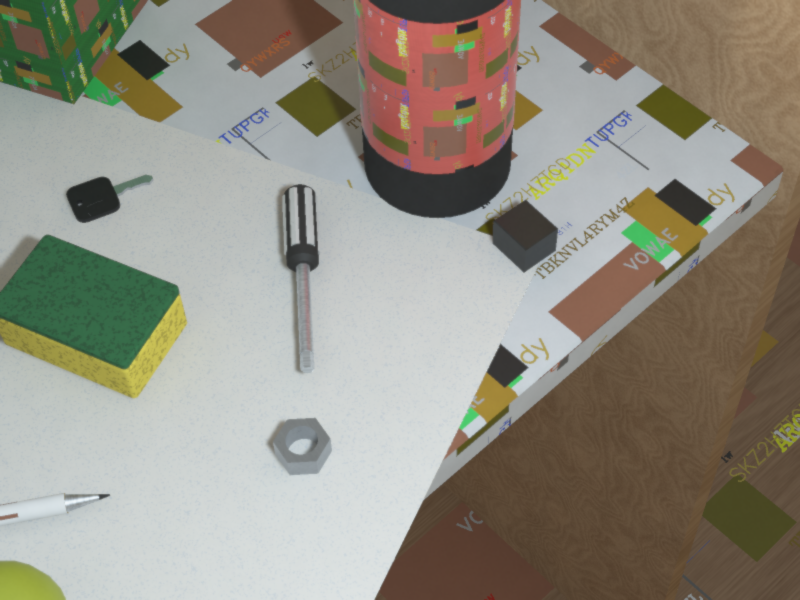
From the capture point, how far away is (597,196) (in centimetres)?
85.3

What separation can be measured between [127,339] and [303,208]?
0.133 m

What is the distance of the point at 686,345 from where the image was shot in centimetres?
106.5

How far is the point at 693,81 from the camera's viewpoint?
879 millimetres

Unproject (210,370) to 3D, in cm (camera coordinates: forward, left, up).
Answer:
(78.9, 10.3, -3.8)

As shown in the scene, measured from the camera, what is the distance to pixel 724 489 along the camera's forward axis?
1626 millimetres

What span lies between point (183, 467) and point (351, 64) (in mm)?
298

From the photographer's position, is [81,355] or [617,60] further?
[617,60]

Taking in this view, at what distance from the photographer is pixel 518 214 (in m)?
0.817

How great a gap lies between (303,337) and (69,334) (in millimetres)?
123

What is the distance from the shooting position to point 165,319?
2.544ft

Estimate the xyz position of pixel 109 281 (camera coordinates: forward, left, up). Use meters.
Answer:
(0.780, 0.156, 0.010)

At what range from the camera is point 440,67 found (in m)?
0.743

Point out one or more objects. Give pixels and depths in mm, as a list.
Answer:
- key (100, 196): 856 mm
- screwdriver (302, 258): 810 mm

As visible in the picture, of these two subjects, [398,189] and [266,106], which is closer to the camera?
[398,189]

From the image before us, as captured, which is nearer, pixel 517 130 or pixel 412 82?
pixel 412 82

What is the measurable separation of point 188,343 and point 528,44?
29.9cm

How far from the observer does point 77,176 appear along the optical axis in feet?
2.853
